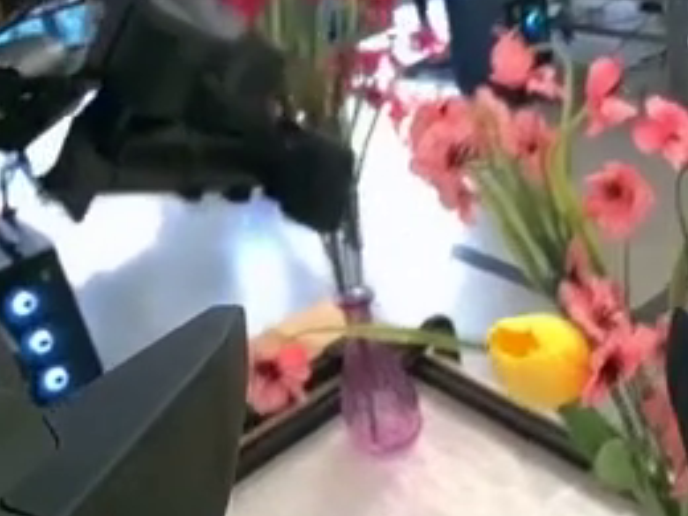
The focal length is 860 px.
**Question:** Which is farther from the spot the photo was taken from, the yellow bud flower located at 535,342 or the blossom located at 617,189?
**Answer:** the blossom

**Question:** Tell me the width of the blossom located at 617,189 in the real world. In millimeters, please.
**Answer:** 29mm

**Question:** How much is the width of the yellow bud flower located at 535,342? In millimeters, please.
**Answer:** 35mm

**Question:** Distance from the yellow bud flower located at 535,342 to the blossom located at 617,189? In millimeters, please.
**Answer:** 110mm

